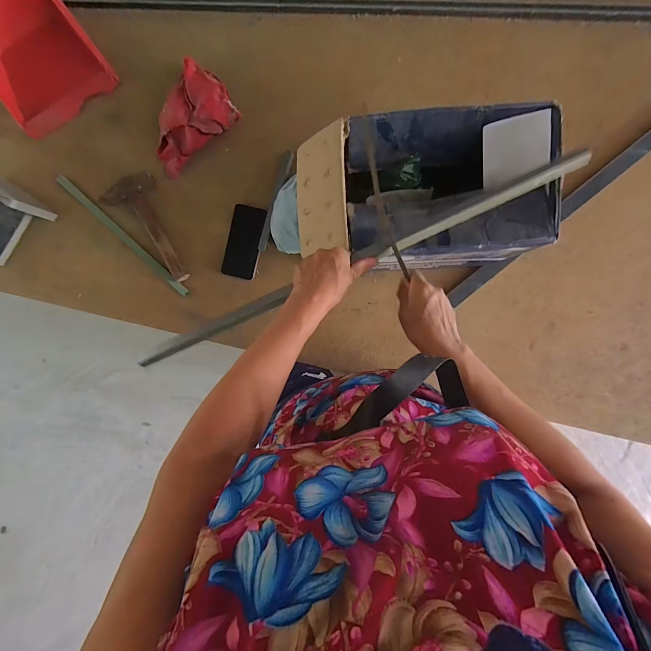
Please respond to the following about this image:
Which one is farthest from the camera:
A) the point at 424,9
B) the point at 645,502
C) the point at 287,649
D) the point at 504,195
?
the point at 645,502

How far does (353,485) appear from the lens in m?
0.228

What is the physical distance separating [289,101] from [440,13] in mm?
346

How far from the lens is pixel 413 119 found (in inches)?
18.40

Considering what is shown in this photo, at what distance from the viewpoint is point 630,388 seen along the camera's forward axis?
695 millimetres

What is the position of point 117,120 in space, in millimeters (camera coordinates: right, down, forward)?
(-451, -444, 695)

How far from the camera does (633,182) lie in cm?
65.0

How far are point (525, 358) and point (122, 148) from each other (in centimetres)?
100.7

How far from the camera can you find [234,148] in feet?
2.287

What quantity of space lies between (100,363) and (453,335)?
138.0 centimetres

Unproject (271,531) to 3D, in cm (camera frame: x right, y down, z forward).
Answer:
(-3.3, 12.5, 19.4)

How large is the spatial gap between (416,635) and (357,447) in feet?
0.396

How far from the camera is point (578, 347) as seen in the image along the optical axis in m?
0.695

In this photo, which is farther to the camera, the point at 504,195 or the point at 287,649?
the point at 504,195

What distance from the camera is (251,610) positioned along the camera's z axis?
6.48 inches

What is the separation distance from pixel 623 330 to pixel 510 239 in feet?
1.480

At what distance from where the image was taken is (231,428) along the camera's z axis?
0.319m

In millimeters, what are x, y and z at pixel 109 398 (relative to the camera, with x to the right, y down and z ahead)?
(-856, 290, 1273)

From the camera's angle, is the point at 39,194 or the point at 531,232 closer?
the point at 531,232

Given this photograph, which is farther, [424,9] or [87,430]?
[87,430]

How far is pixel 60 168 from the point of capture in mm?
669

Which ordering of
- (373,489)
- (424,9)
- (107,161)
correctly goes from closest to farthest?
(373,489) → (424,9) → (107,161)

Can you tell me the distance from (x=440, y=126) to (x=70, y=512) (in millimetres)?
1866
